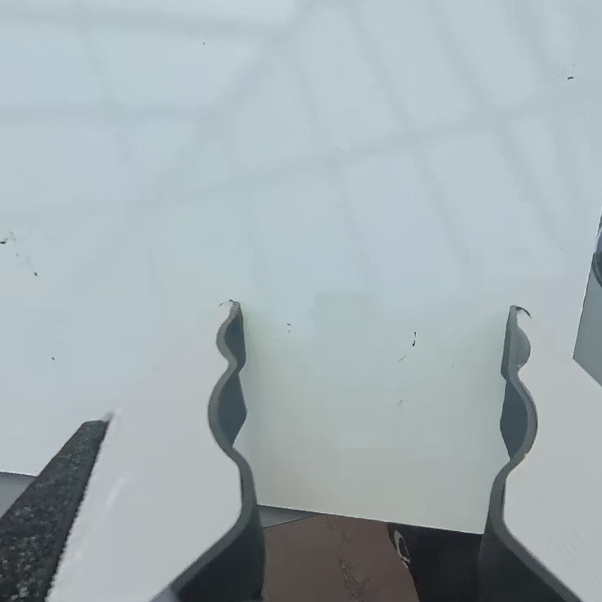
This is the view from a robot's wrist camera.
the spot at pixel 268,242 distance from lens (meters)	0.161
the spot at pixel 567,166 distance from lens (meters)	0.152
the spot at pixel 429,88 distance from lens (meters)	0.158
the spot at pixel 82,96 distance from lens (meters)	0.168
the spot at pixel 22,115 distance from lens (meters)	0.170
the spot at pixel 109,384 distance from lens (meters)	0.163
